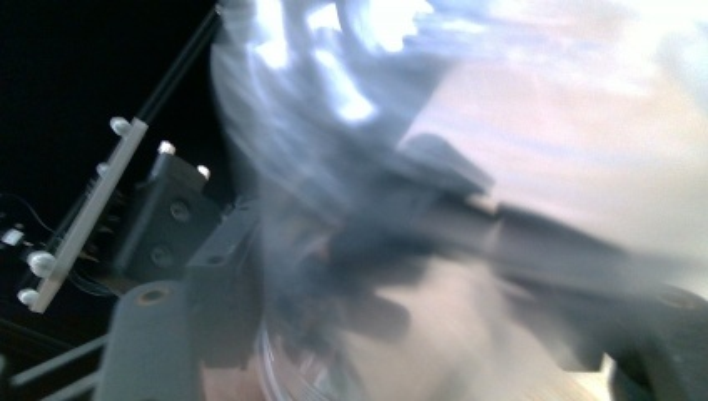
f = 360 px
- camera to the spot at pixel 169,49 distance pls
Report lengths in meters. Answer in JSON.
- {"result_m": 1.153}
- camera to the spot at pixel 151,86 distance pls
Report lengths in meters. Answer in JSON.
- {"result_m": 1.129}
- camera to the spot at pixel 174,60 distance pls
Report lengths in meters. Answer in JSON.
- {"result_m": 1.162}
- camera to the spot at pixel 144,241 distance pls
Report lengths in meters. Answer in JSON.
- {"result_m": 0.132}
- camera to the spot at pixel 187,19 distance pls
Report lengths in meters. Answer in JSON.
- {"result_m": 1.178}
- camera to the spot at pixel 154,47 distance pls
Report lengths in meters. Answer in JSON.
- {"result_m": 1.127}
